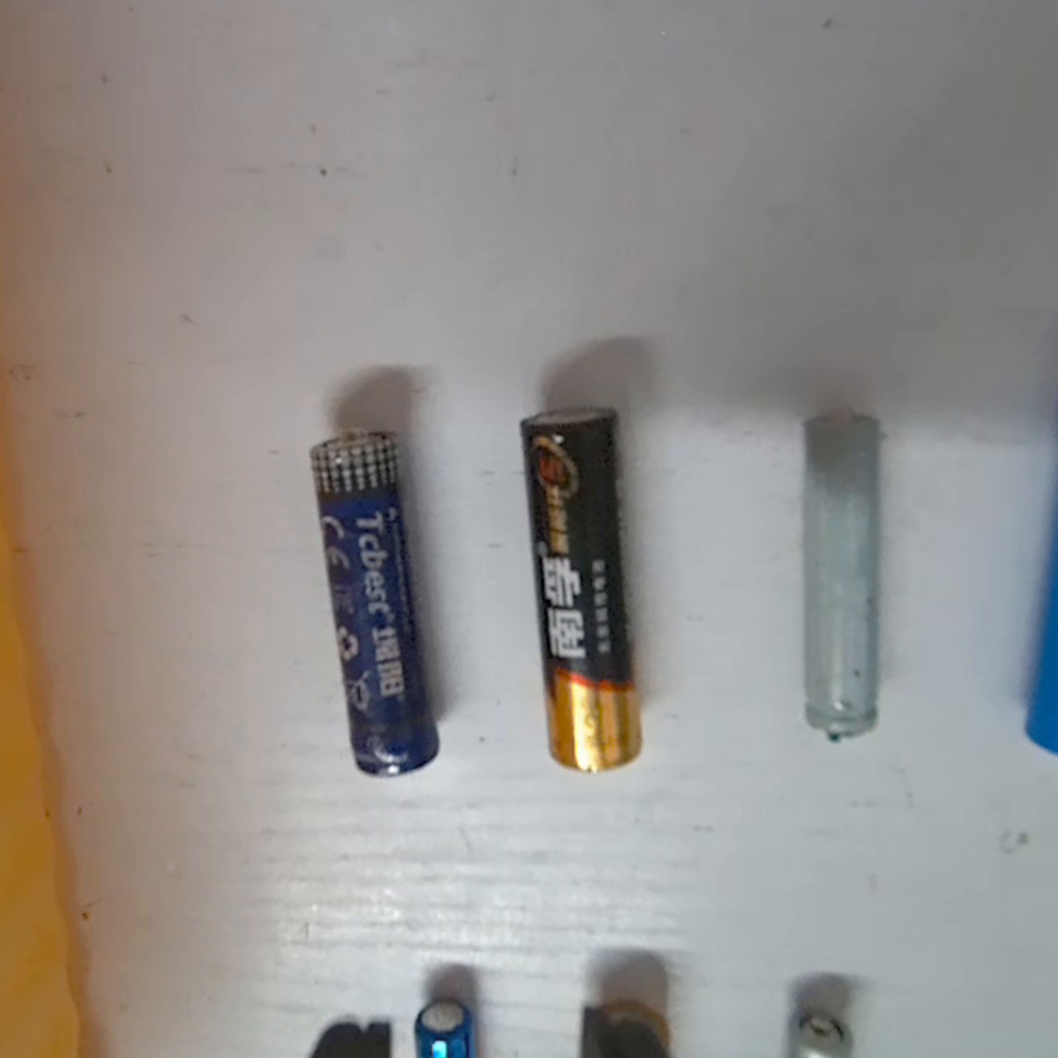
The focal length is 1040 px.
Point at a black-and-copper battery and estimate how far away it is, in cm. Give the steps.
Position in the image: (568, 443)
Edge pixels: (568, 409), (595, 771)
Size in the image = sqrt((595 - 568)^2 + (771 - 409)^2) = 363 px
True size ≈ 5.0 cm
Depth = focal length * true size / size in the image = 1040 * 5.0 / 363 = 14.3 cm
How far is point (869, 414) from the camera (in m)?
0.15
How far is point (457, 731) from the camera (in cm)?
16.5
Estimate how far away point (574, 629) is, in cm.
14.7
